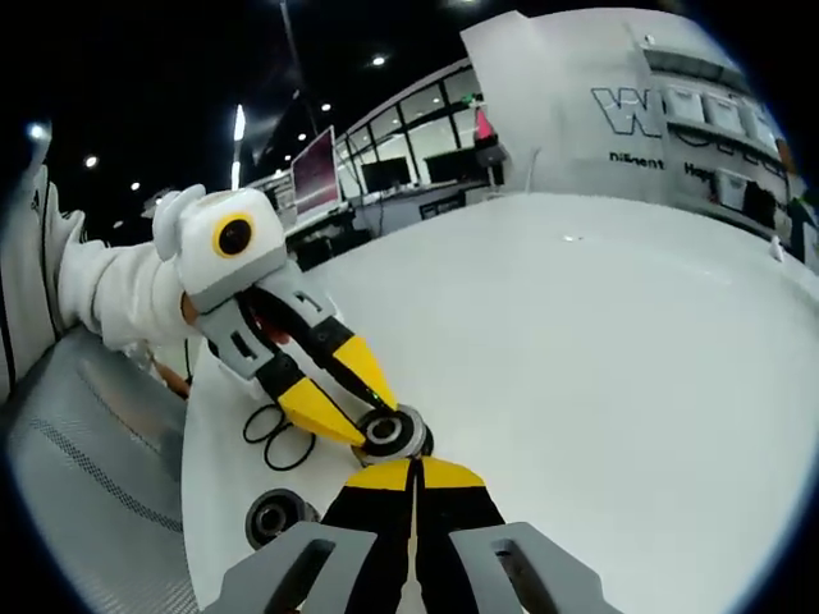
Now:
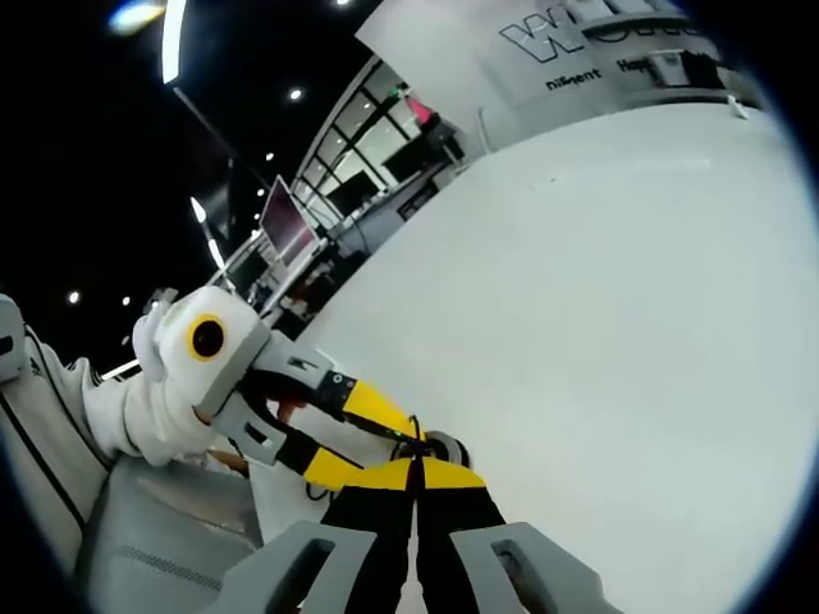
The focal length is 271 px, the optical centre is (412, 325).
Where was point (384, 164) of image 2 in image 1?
[426, 160]
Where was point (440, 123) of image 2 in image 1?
[496, 145]
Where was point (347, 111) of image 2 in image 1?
[416, 97]
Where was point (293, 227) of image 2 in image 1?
[322, 180]
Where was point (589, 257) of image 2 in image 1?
[588, 316]
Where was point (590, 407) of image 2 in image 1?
[549, 442]
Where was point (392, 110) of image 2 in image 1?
[457, 114]
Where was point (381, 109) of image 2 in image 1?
[448, 109]
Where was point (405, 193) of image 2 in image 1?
[433, 194]
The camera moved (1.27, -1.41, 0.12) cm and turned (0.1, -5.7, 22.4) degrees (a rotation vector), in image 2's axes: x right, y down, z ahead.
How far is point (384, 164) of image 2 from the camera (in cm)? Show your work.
Same point in image 1: (426, 160)
Lens distortion: too large to triangulate
Depth by eye ≈ 315.7 cm
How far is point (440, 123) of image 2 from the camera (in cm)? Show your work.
Same point in image 1: (496, 145)
Lens distortion: too large to triangulate
Depth by eye ≈ 181.9 cm
